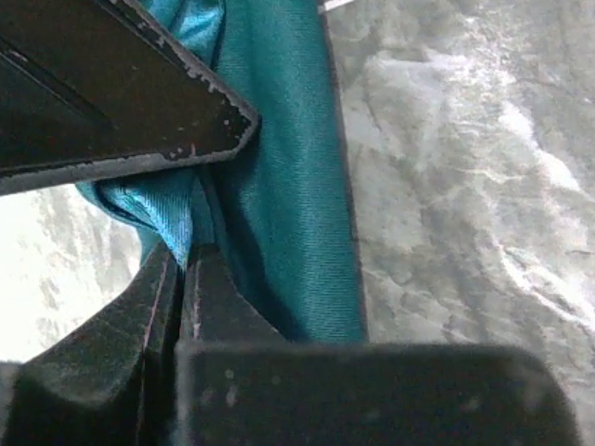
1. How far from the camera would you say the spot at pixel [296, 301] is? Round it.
It's 14 cm away.
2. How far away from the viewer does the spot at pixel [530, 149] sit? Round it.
Approximately 12 cm.
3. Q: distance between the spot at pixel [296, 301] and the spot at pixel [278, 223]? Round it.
It comes to 2 cm.
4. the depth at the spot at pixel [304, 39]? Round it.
14 cm from the camera.
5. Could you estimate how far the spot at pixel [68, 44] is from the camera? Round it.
12 cm.
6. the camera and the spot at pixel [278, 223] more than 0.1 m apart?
yes
